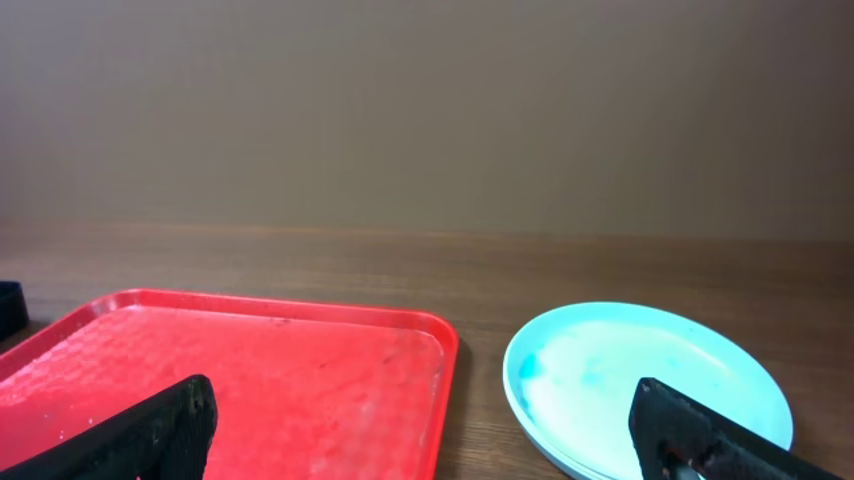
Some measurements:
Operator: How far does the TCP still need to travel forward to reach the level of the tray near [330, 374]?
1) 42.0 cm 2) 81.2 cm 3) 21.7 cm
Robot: 3)
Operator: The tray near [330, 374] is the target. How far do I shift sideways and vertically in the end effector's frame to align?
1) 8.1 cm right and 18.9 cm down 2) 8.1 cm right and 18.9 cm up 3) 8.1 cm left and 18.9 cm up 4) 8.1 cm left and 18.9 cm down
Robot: 4)
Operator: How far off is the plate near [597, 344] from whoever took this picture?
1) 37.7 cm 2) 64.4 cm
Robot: 1)
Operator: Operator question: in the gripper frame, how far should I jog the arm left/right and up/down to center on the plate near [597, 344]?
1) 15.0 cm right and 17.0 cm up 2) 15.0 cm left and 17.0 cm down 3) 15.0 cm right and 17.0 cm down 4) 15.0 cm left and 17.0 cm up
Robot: 3)
